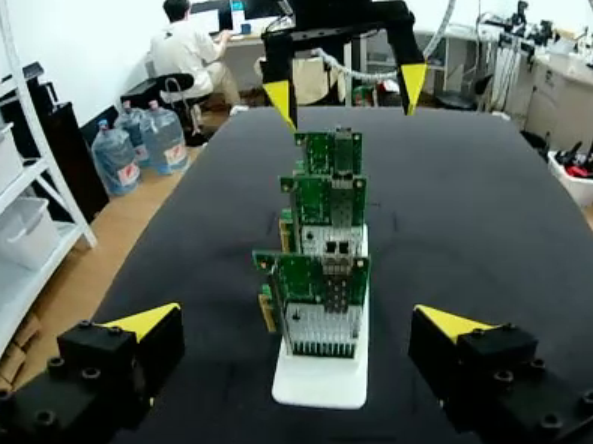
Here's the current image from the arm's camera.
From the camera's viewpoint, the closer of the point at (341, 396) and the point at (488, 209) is the point at (341, 396).
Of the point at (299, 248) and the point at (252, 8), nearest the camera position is the point at (299, 248).
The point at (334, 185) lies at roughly 0.221 m from the camera.
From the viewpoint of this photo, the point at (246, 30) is 2.295 m away.
